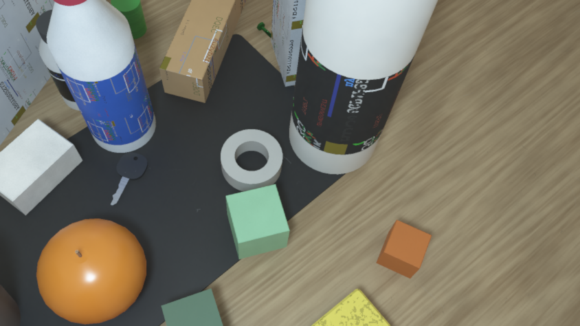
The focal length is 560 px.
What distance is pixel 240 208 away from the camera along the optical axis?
467 millimetres

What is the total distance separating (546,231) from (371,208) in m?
0.17

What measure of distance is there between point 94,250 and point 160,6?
31.9 cm

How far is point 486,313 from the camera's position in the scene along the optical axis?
1.599 feet

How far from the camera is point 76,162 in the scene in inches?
20.35

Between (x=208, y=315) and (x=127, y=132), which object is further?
(x=127, y=132)

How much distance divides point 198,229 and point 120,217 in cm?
7.1

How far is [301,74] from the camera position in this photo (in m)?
0.45

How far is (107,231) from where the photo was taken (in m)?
0.42

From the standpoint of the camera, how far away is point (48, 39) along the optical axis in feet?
1.36

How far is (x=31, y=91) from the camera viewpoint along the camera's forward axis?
0.55 metres

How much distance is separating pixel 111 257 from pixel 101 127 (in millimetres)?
132

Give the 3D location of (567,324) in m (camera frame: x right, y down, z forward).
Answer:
(0.244, 0.142, 0.488)

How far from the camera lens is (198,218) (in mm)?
507

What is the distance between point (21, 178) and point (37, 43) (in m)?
0.14

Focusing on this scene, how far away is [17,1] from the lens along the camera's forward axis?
48.0cm

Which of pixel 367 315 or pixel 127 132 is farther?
pixel 127 132

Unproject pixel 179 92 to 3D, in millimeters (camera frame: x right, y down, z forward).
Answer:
(-111, -71, 559)

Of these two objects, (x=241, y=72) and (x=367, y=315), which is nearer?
(x=367, y=315)

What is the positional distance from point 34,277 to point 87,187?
9.1 cm

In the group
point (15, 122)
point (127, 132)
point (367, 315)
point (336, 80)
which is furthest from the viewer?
point (15, 122)

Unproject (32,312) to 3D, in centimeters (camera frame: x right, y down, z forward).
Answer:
(-21.3, 12.3, 46.0)

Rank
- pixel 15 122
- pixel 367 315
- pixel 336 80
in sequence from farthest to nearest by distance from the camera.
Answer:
pixel 15 122 → pixel 367 315 → pixel 336 80
